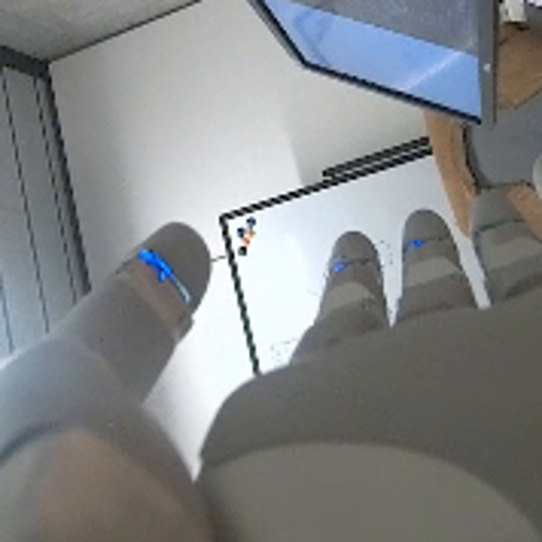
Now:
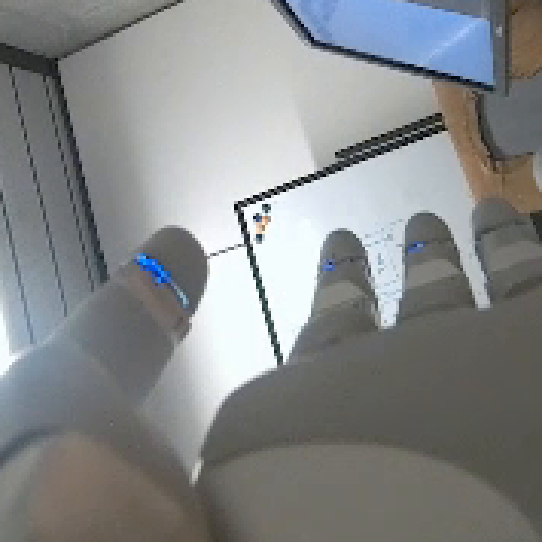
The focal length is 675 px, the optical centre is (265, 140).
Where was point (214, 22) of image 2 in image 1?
[205, 33]
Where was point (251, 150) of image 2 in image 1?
[238, 164]
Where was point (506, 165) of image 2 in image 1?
[490, 193]
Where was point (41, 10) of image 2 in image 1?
[35, 13]
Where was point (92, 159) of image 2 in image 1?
[79, 164]
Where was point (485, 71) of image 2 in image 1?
[472, 102]
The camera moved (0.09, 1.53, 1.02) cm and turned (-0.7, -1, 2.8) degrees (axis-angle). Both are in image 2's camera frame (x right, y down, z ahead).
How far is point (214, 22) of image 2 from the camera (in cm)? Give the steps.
In image 1: (205, 33)
Lens distortion: small, but non-square pixels can throw off triangulation
Depth by eye ~ 253.8 cm
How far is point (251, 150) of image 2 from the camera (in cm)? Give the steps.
In image 1: (238, 164)
Lens distortion: small
With the camera's turn undone = (238, 164) rotated by (0.7, 1, -2.8) degrees = (251, 157)
Disparity in y = 157 - 150 = 7 px, too small to triangulate
Depth by eye ~ 244.6 cm
